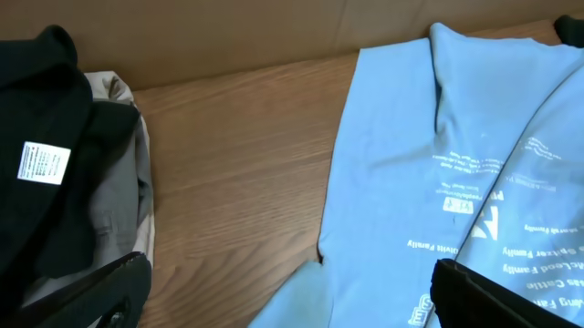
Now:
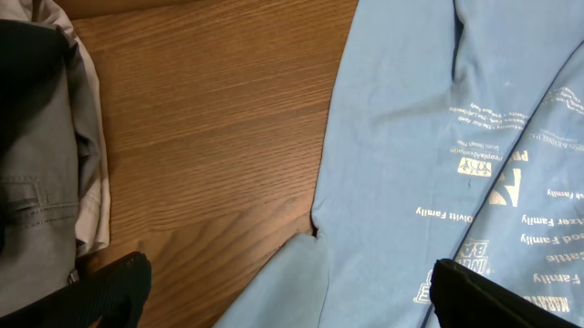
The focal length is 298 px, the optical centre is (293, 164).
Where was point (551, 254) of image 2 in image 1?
[531, 282]
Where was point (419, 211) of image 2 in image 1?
[410, 244]
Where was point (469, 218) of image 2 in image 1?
[455, 250]
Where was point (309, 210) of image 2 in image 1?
[316, 242]
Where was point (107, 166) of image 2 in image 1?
[153, 204]
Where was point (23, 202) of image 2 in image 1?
[102, 229]
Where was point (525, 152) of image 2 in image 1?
[500, 192]
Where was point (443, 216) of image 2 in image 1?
[431, 248]
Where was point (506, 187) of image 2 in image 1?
[486, 222]
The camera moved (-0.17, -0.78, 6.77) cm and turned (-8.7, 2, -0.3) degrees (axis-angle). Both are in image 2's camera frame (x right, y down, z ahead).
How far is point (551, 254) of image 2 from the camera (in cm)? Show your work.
Same point in image 1: (531, 282)
Lens distortion: small
With the camera's turn undone = (531, 282) rotated by (8.7, -2, 0.3) degrees = (504, 231)
Disparity in x = 504 - 551 = -47 px
Pixels from centre = 504 - 293 = 211 px
Depth = (focal length * move right - pixels from centre * move ahead) / disparity = (298 * (-0.17) - 211 * 6.77) / (-47) = (-50.66 - 1428.47) / (-47) = -1479.13 / (-47) = 31.5 cm
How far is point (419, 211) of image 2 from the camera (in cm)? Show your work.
Same point in image 1: (410, 244)
Lens distortion: small
With the camera's turn undone = (410, 244) rotated by (8.7, -2, 0.3) degrees = (395, 197)
Disparity in x = 395 - 419 = -24 px
Pixels from centre = 395 - 293 = 102 px
Depth = (focal length * move right - pixels from centre * move ahead) / disparity = (298 * (-0.17) - 102 * 6.77) / (-24) = (-50.66 - 690.54) / (-24) = -741.2 / (-24) = 30.9 cm
